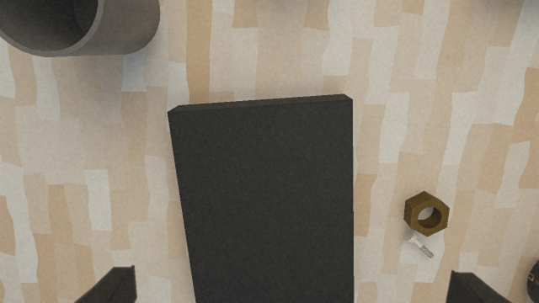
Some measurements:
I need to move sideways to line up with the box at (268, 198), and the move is 0.6 cm to the left.
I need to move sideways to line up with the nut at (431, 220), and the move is 14.1 cm to the right.
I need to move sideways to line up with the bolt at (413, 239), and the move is 12.4 cm to the right.
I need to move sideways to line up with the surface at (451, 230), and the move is 16.4 cm to the right.
